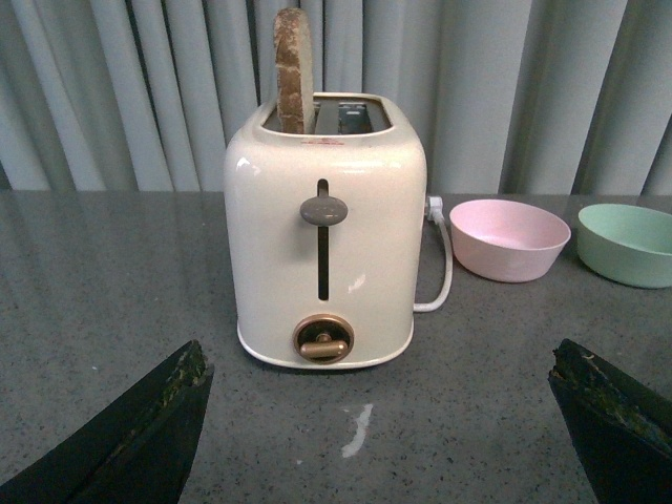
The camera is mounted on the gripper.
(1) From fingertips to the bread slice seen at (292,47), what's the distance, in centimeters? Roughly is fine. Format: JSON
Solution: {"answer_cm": 23}
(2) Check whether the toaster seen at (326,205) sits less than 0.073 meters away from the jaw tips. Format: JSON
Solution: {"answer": false}
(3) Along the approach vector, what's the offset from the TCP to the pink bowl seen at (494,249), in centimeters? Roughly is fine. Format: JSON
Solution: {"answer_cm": 26}
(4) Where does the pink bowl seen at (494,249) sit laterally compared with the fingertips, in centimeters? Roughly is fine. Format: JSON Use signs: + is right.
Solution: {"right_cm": 14}
